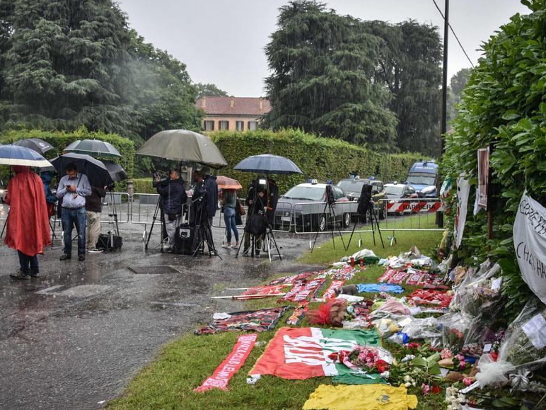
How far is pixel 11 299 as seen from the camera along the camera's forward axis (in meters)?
8.20

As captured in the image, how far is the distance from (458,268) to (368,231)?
9042 mm

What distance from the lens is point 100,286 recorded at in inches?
369

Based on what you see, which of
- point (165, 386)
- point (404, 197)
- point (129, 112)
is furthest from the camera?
point (129, 112)

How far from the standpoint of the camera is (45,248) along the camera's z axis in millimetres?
13363

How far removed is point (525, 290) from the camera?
5177 mm

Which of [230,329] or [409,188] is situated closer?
[230,329]

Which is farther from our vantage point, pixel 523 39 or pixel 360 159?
pixel 360 159

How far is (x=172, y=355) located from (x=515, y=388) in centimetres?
320

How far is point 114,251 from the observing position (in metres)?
13.3

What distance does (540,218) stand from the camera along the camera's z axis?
4680 mm

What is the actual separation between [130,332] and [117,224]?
751 centimetres

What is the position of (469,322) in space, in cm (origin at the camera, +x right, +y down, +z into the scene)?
(196, 117, 566)

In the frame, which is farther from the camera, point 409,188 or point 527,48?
point 409,188

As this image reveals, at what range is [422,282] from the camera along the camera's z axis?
8.91m

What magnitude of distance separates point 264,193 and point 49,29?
1357 inches

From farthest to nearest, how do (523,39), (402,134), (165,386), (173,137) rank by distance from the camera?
(402,134)
(173,137)
(523,39)
(165,386)

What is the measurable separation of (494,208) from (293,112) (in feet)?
131

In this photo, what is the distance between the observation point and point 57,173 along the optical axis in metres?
14.8

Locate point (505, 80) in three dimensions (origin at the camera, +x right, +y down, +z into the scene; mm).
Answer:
(2624, -1407, 6402)

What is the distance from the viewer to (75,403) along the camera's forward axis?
4620 millimetres

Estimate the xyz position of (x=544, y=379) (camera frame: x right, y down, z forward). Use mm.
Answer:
(2080, 1339, 4378)

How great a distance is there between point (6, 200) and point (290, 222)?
10.0 metres
